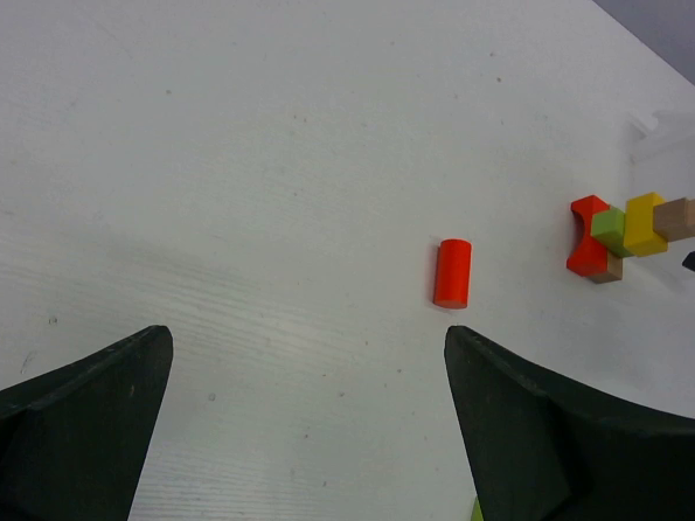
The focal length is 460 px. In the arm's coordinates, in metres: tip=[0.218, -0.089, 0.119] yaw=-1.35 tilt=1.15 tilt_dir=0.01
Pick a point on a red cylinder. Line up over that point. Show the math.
Red cylinder: at (452, 272)
Spot straight below the gripper: (215, 380)
Error right in the image ≈ 0.169 m
Error up in the image ≈ 0.083 m
Image right, in the arm's axes = (cos(yaw), sin(yaw)) = (cos(-1.35), sin(-1.35)) = (0.219, -0.976)
Image up, in the arm's axes = (-sin(yaw), cos(yaw)) = (0.976, 0.219)
Move = error right * image right + error up * image up = 0.169 * (0.219, -0.976) + 0.083 * (0.976, 0.219) = (0.118, -0.147) m
Goal = tip + move = (0.218, -0.089) + (0.118, -0.147) = (0.336, -0.236) m
Length of the move = sqrt(0.118^2 + (-0.147)^2) = 0.189 m
Lined up already (within 0.02 m)? 0.189 >= 0.02, so no
